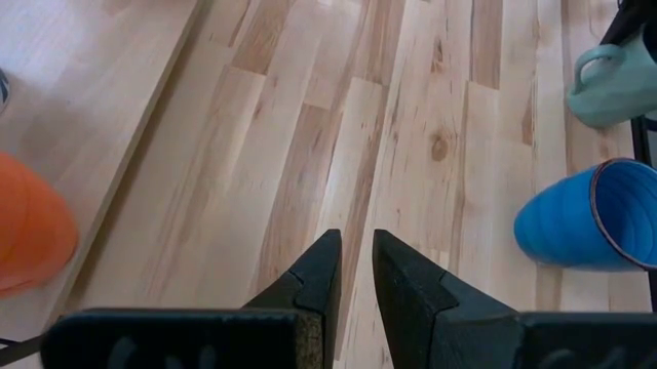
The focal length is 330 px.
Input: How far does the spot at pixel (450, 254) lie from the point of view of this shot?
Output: About 0.321 meters.
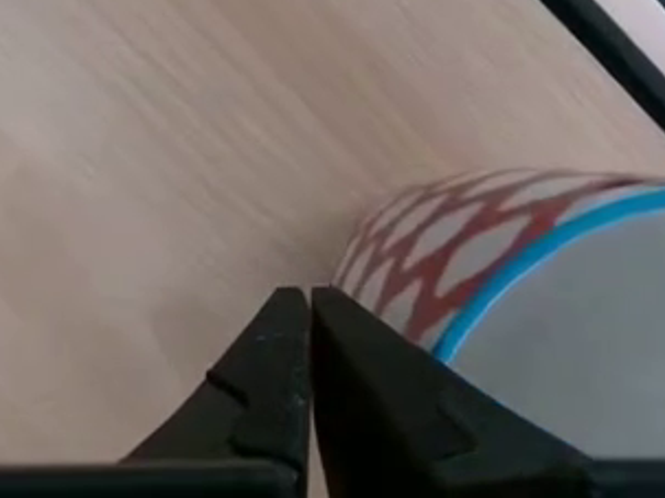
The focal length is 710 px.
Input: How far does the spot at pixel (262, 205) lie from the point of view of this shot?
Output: About 0.194 meters.
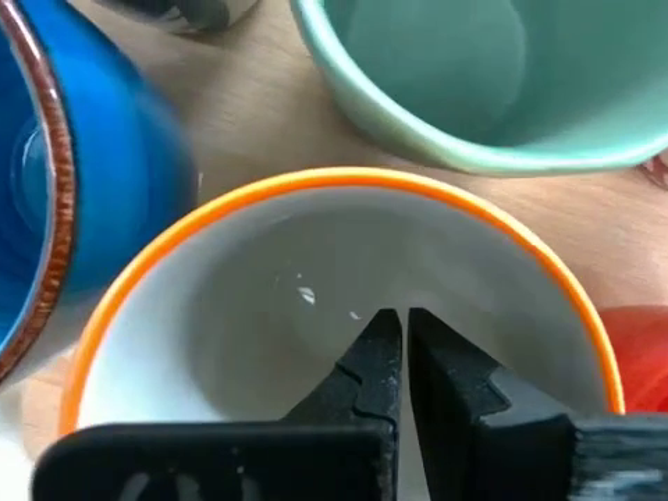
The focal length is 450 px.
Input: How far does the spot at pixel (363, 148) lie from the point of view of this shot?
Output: About 0.165 meters.
